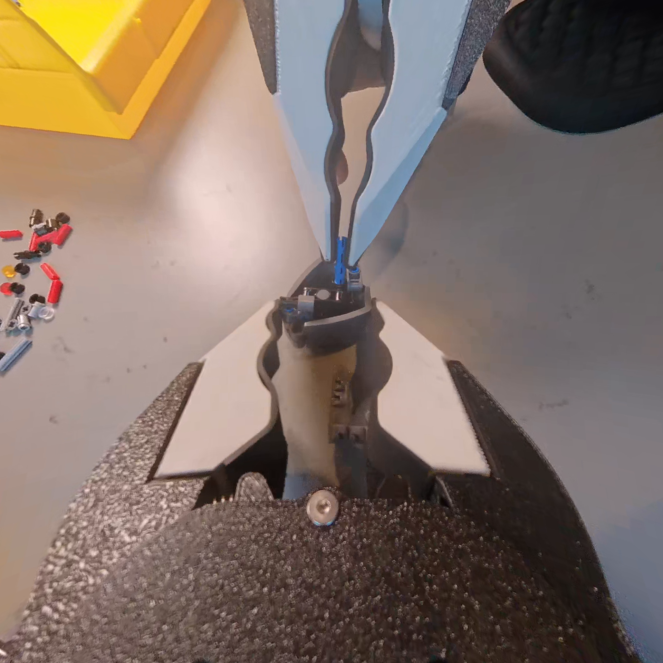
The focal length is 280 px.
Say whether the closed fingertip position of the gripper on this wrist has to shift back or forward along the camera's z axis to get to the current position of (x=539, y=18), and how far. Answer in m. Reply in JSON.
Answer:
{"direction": "forward", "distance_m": 0.043}

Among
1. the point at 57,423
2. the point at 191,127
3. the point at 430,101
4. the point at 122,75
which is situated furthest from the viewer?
the point at 191,127

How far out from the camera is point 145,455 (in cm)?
6.5

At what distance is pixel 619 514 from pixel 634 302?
108 millimetres

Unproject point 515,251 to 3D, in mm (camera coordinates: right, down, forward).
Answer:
(111, -48, 168)

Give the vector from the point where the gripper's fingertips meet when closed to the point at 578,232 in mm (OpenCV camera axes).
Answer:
(148, -45, 15)

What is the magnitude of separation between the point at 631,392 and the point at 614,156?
0.503 feet

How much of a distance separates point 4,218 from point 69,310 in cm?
11.3

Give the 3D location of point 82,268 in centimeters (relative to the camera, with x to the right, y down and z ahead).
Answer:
(-17.4, -4.4, 19.4)

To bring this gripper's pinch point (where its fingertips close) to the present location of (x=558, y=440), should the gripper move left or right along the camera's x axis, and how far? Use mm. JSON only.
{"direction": "right", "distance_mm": 110}

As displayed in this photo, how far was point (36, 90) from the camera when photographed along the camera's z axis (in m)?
0.198

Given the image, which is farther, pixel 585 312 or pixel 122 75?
pixel 122 75

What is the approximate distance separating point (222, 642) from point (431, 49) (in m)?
0.150

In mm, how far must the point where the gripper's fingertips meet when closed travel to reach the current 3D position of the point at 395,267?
51

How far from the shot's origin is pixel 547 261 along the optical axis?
0.164 meters

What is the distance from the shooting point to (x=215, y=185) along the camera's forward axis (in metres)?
0.206

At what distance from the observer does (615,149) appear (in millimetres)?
182

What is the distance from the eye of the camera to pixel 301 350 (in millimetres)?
163

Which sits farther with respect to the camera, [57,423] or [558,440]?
[57,423]

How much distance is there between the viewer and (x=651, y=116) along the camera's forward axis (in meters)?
0.185

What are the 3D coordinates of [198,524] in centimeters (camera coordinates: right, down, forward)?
(-2.4, 3.4, 4.9)

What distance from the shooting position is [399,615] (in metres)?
0.040

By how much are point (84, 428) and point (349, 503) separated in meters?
0.182

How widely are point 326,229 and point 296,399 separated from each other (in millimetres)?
90

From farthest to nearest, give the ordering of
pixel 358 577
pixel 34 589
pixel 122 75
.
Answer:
pixel 122 75
pixel 34 589
pixel 358 577

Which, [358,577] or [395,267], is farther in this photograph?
[395,267]

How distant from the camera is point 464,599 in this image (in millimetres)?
42
